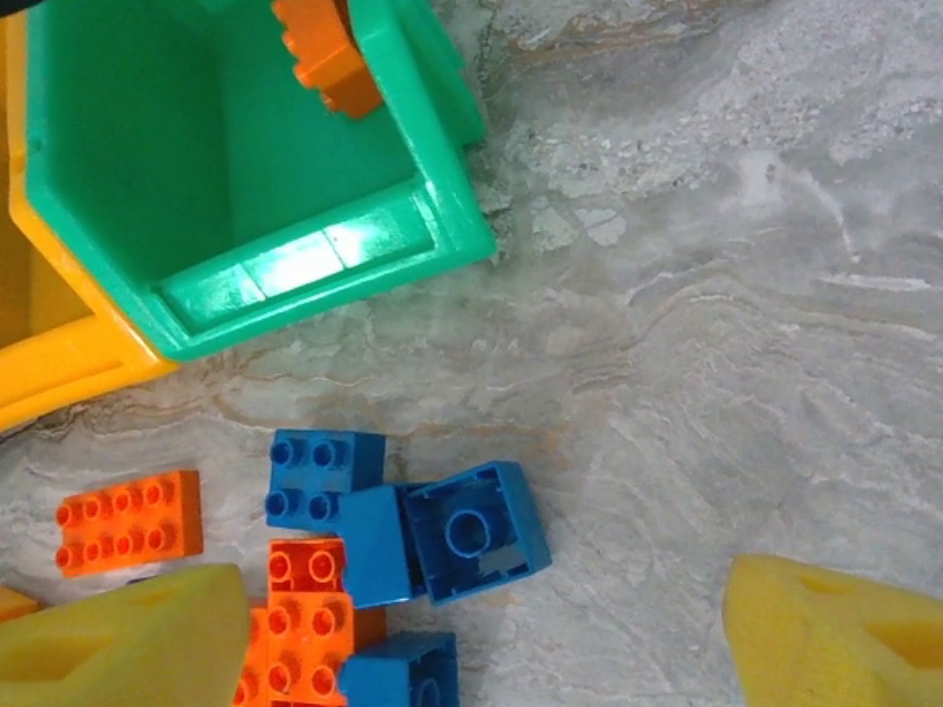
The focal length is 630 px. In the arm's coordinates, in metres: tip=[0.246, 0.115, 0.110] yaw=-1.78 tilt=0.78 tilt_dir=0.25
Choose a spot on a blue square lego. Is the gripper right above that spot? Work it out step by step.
Blue square lego: pixel (474, 528)
Where the gripper would land: (621, 546)
Offset right in the image ~ -0.038 m
Offset up in the image ~ 0.005 m
Image right, in the arm's axes = (cos(yaw), sin(yaw)) = (cos(-1.78), sin(-1.78)) = (-0.208, -0.978)
Image up, in the arm's axes = (-sin(yaw), cos(yaw)) = (0.978, -0.208)
Move = offset right * image right + offset up * image up = -0.038 * (-0.208, -0.978) + 0.005 * (0.978, -0.208) = (0.013, 0.036) m
New position = tip + move = (0.246, 0.115) + (0.013, 0.036) = (0.259, 0.151) m
Distance to move = sqrt(0.013**2 + 0.036**2) = 0.038 m
Lined up (within 0.02 m)? 0.038 >= 0.02, so no
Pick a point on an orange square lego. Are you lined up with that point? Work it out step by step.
Orange square lego: pixel (141, 521)
Where the gripper would land: (621, 546)
Offset right in the image ~ -0.176 m
Offset up in the image ~ 0.008 m
Image right, in the arm's axes = (cos(yaw), sin(yaw)) = (cos(-1.78), sin(-1.78)) = (-0.208, -0.978)
Image up, in the arm's axes = (-sin(yaw), cos(yaw)) = (0.978, -0.208)
Move = offset right * image right + offset up * image up = -0.176 * (-0.208, -0.978) + 0.008 * (0.978, -0.208) = (0.044, 0.170) m
New position = tip + move = (0.246, 0.115) + (0.044, 0.170) = (0.290, 0.285) m
Distance to move = sqrt(0.044**2 + 0.170**2) = 0.176 m
Lined up (within 0.02 m)? 0.176 >= 0.02, so no
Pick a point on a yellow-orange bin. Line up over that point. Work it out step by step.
Yellow-orange bin: pixel (47, 343)
Where the gripper would land: (621, 546)
Offset right in the image ~ -0.185 m
Offset up in the image ~ 0.069 m
Image right, in the arm's axes = (cos(yaw), sin(yaw)) = (cos(-1.78), sin(-1.78)) = (-0.208, -0.978)
Image up, in the arm's axes = (-sin(yaw), cos(yaw)) = (0.978, -0.208)
Move = offset right * image right + offset up * image up = -0.185 * (-0.208, -0.978) + 0.069 * (0.978, -0.208) = (0.106, 0.167) m
New position = tip + move = (0.246, 0.115) + (0.106, 0.167) = (0.352, 0.282) m
Distance to move = sqrt(0.106**2 + 0.167**2) = 0.198 m
Already lined up (within 0.02 m)? 0.198 >= 0.02, so no
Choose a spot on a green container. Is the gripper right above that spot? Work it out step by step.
Green container: pixel (235, 209)
Where the gripper would land: (621, 546)
Offset right in the image ~ -0.142 m
Offset up in the image ~ 0.128 m
Image right, in the arm's axes = (cos(yaw), sin(yaw)) = (cos(-1.78), sin(-1.78)) = (-0.208, -0.978)
Image up, in the arm's axes = (-sin(yaw), cos(yaw)) = (0.978, -0.208)
Move = offset right * image right + offset up * image up = -0.142 * (-0.208, -0.978) + 0.128 * (0.978, -0.208) = (0.155, 0.112) m
New position = tip + move = (0.246, 0.115) + (0.155, 0.112) = (0.401, 0.227) m
Distance to move = sqrt(0.155**2 + 0.112**2) = 0.191 m
Lined up (within 0.02 m)? 0.191 >= 0.02, so no
